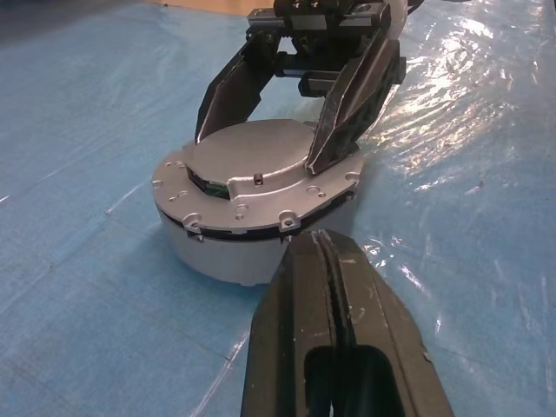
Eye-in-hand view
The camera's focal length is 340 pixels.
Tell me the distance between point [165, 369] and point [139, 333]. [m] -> 0.021
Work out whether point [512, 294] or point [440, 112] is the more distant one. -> point [440, 112]
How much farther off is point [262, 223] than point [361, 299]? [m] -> 0.052
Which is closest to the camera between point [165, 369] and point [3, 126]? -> point [165, 369]
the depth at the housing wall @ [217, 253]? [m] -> 0.130
